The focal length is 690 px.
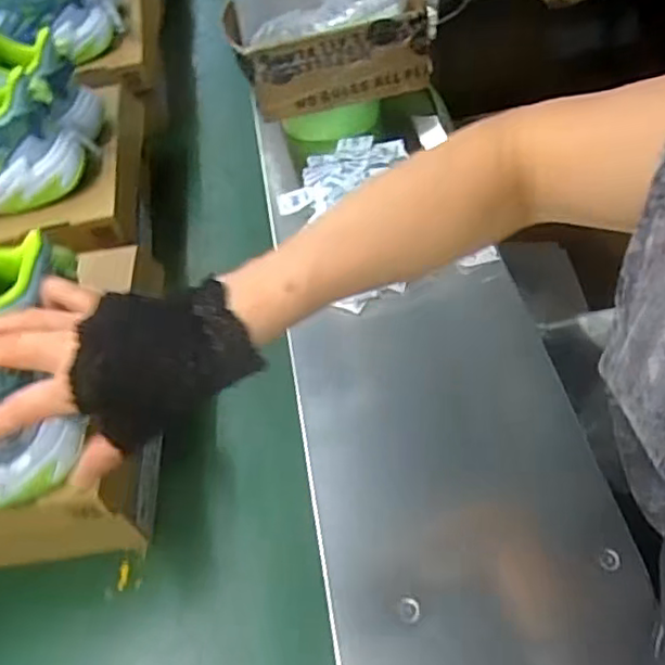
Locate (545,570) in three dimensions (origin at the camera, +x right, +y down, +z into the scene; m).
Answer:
(0.190, 0.209, 0.620)

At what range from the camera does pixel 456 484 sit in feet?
2.111

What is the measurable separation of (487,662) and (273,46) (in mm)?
657

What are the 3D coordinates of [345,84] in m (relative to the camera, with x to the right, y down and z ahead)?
(0.018, -0.309, 0.833)

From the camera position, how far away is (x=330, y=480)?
635mm

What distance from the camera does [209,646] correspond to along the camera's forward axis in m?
0.567

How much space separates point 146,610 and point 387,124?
25.04 inches

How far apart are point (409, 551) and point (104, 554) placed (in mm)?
263

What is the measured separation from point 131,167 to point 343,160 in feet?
0.830

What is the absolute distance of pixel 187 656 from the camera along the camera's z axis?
1.842ft

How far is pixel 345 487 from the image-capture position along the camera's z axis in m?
0.635

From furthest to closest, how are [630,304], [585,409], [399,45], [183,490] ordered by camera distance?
[585,409], [399,45], [183,490], [630,304]

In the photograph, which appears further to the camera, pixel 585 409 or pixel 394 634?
pixel 585 409

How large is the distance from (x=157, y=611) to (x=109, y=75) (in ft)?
2.179

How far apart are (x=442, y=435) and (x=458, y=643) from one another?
174 mm

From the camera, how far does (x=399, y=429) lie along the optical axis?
0.653 meters

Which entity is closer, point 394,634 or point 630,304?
point 630,304

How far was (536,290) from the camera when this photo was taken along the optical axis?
989 millimetres

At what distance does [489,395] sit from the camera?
659 millimetres

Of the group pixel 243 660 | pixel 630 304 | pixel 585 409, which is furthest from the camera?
pixel 585 409

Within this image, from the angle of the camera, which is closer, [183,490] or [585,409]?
[183,490]

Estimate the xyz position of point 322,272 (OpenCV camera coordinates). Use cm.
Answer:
(-0.4, -3.3, 36.8)

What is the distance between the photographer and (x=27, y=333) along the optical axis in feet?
1.273
